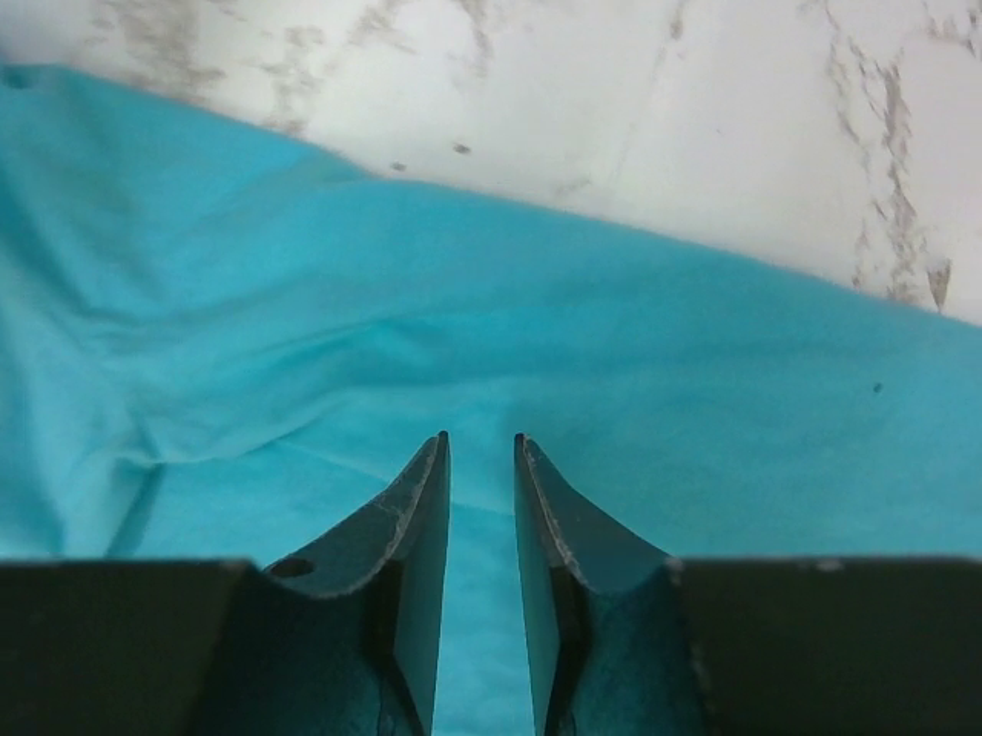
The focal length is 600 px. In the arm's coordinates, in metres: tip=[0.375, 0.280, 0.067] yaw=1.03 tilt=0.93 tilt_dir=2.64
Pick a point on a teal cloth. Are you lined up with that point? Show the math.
Teal cloth: pixel (243, 321)
Going straight down, the gripper lands at: (489, 442)
Gap right in the image ≈ -0.080 m
Gap up in the image ≈ 0.040 m
Image right, in the arm's axes = (cos(yaw), sin(yaw)) = (cos(1.03), sin(1.03)) = (0.515, 0.857)
Image up, in the arm's axes = (-sin(yaw), cos(yaw)) = (-0.857, 0.515)
Move = gap right × image right + gap up × image up = -0.080 × (0.515, 0.857) + 0.040 × (-0.857, 0.515) = (-0.075, -0.048) m
Goal = tip + move = (0.375, 0.280) + (-0.075, -0.048) = (0.300, 0.232) m
Distance to move = √((-0.075)² + (-0.048)²) = 0.089 m
Lined up (within 0.02 m)? 0.089 ≥ 0.02, so no
